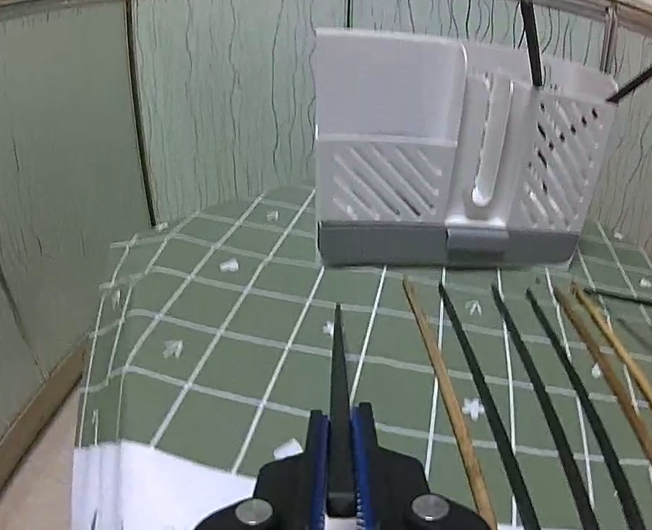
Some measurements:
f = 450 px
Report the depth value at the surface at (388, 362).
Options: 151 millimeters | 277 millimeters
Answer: 277 millimeters
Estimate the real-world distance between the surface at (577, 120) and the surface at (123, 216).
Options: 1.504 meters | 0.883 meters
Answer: 0.883 meters
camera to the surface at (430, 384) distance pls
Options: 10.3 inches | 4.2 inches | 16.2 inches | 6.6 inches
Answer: 10.3 inches
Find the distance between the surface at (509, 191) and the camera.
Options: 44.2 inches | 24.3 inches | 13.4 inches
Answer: 13.4 inches
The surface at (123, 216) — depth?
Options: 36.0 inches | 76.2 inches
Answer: 36.0 inches
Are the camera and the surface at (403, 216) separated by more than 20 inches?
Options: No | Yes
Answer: No
